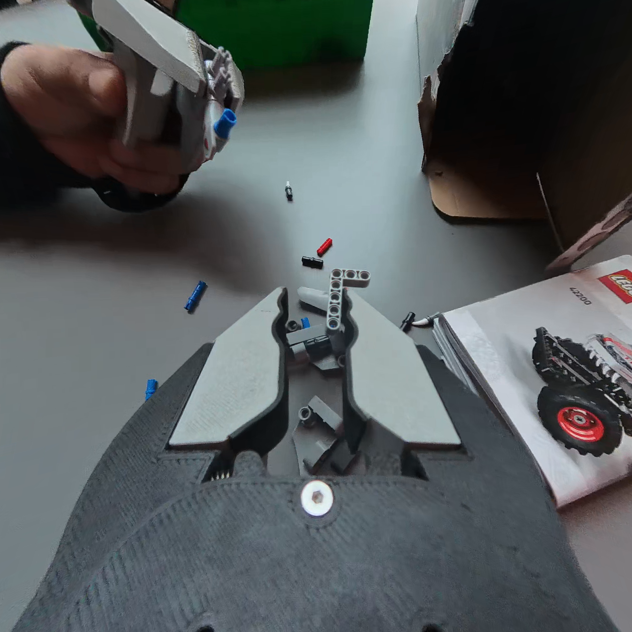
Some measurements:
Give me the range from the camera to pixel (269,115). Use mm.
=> 274 mm or so.
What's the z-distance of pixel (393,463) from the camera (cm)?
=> Around 5.9 cm.
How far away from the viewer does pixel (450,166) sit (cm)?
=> That's 22.7 cm.
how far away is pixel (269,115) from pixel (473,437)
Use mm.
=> About 327 mm.
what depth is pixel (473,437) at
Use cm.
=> It's roughly 6.5 cm from the lens.
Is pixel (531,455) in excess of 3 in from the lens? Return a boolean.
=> True
